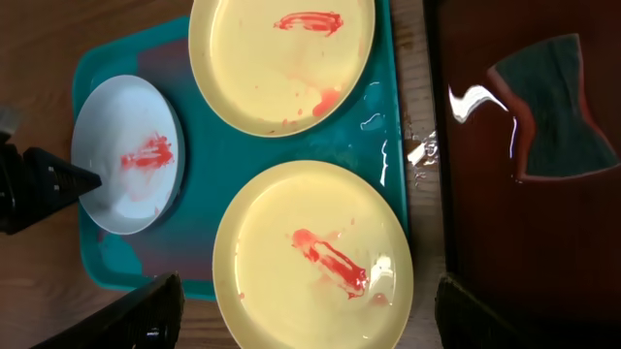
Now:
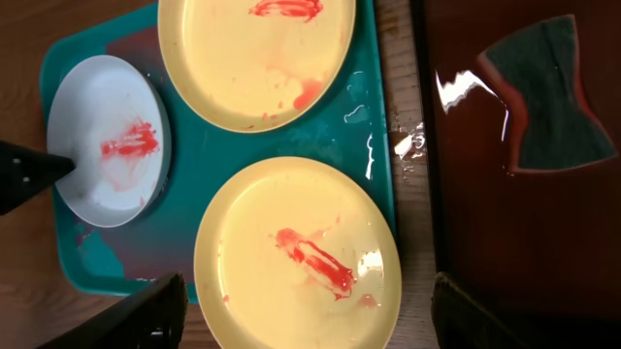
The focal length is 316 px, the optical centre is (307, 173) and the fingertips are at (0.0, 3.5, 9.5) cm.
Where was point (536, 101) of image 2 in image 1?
[542, 113]
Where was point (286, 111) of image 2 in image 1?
[306, 117]
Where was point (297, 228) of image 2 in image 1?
[313, 229]
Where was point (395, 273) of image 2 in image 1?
[407, 274]
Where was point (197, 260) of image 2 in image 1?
[216, 258]
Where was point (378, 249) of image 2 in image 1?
[391, 250]
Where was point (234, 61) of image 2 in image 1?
[257, 71]
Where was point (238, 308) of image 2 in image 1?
[253, 305]
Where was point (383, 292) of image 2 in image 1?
[395, 291]
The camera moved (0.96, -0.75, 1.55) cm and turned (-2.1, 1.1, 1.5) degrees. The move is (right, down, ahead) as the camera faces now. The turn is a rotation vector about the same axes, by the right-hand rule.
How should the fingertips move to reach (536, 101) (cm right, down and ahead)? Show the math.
Match in image 1: (542, 113)
Lens distortion: small
Corrected for the turn = (542, 113) rotated by (2.1, -1.1, -1.5) degrees = (533, 96)
Shift in y = 96 - 101 = -5 px, too small to triangulate
Estimated depth: about 21.0 cm
Right of the camera: about 15.4 cm
Down from the camera: about -4.8 cm
From the fingertips = (right, down, depth) - fingertips = (15.4, -4.8, 21.0) - (0.0, 3.5, 9.5) = (15.4, -8.3, 11.5) cm
If I closed now, would that point be between the fingertips? no
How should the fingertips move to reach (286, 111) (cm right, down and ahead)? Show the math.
Match in image 1: (306, 117)
Lens distortion: small
Corrected for the turn = (306, 117) rotated by (2.1, -1.1, -1.5) degrees = (298, 105)
Shift in x = 298 - 286 = 12 px
Pixels from centre = 298 - 307 = -9 px
Depth = (focal length * move right - pixels from centre * move ahead) / shift = (316 * 0.96 - (-9) * 1.55) / 12 = (303.36 - (-13.95)) / 12 = 317.31 / 12 = 26.4 cm
Right of the camera = (x - centre x) * depth / focal length = (286 - 307) * 26.4 / 316 = -1.8 cm
Down from the camera = (y - centre y) * depth / focal length = (111 - 173) * 26.4 / 316 = -5.2 cm
From the fingertips = (right, down, depth) - fingertips = (-1.8, -5.2, 26.4) - (0.0, 3.5, 9.5) = (-1.8, -8.7, 16.9) cm
If I closed now, would that point be between the fingertips? no
